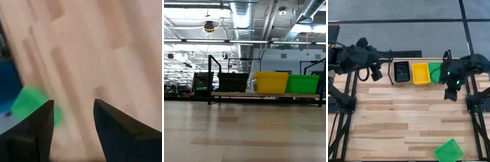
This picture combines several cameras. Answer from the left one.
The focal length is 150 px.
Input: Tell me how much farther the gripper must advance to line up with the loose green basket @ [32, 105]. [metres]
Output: Approx. 0.346 m
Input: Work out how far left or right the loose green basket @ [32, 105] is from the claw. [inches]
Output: 4.2 in to the left
